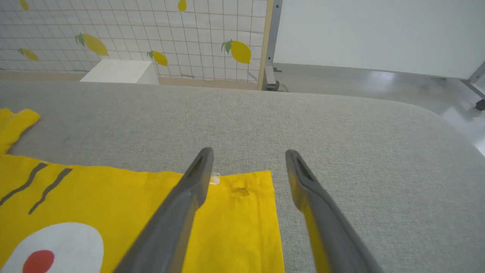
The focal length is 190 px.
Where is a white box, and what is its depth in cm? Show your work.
Pixel: (117, 72)
Edges: (91, 69), (155, 72)
Size in the image = sqrt((155 - 91)^2 + (72 - 69)^2) = 64 px
Actual size ≈ 25.1 cm
Depth = focal length * actual size / size in the image = 190 * 25.1 / 64 = 74.5 cm
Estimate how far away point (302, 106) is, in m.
0.297
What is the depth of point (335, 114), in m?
0.286
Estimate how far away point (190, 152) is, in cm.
21.6
